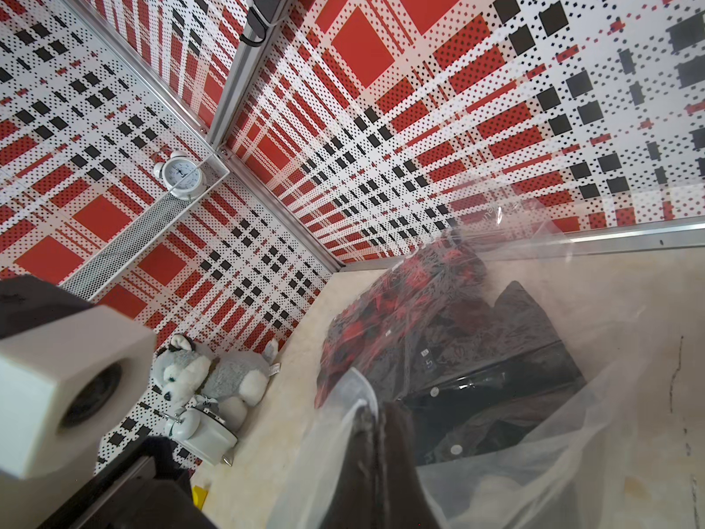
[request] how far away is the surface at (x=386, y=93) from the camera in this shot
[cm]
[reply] 42.0 cm
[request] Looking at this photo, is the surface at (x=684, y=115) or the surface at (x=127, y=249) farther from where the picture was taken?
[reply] the surface at (x=127, y=249)
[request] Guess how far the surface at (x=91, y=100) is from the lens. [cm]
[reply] 66.5 cm
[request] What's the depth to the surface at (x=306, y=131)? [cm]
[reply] 57.8 cm
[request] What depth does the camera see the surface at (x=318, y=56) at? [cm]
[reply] 43.6 cm
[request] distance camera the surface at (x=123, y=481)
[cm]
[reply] 13.3 cm
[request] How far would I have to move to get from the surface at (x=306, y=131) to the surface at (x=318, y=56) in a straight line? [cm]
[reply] 15.4 cm
